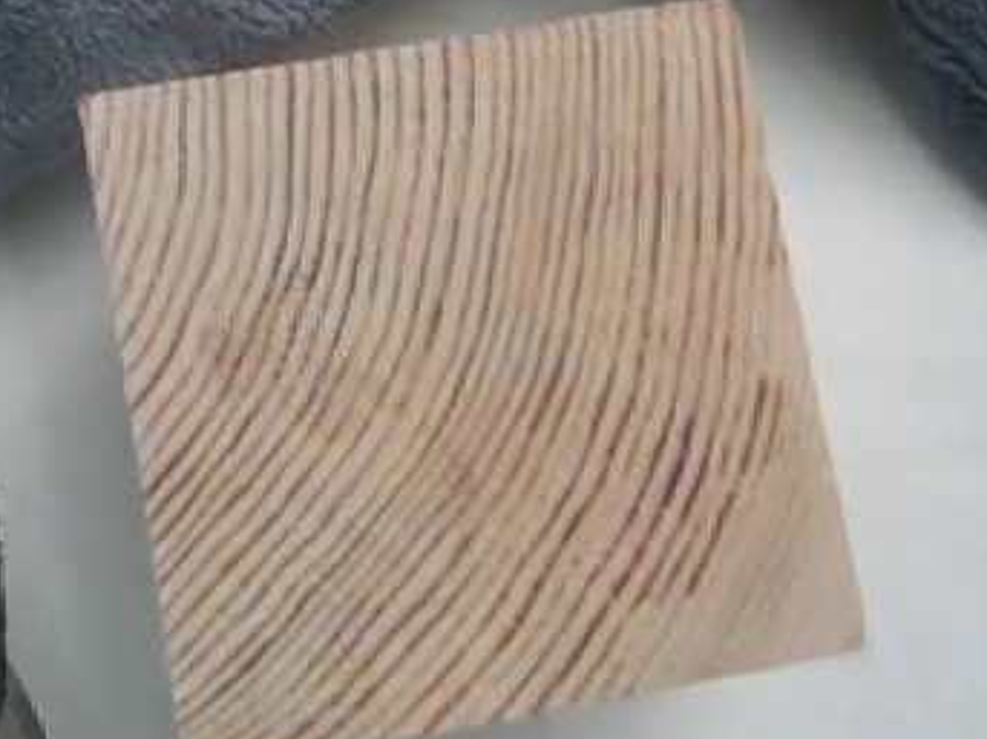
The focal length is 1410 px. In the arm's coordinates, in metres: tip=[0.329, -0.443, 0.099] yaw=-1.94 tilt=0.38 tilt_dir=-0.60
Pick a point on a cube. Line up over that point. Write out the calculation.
Cube: pixel (467, 381)
Going straight down, the gripper lands at: (516, 533)
Gap right in the picture ≈ -0.004 m
Gap up in the picture ≈ 0.017 m
Picture right, in the arm's axes = (cos(yaw), sin(yaw)) = (cos(-1.94), sin(-1.94)) = (-0.361, -0.933)
Picture up, in the arm's axes = (-sin(yaw), cos(yaw)) = (0.933, -0.361)
Move = gap right × picture right + gap up × picture up = -0.004 × (-0.361, -0.933) + 0.017 × (0.933, -0.361) = (0.017, -0.002) m
Target = tip + move = (0.329, -0.443) + (0.017, -0.002) = (0.346, -0.445) m
Distance to move = √(0.017² + (-0.002)²) = 0.017 m
Lined up before the move (within 0.02 m)? 0.017 < 0.02, so yes
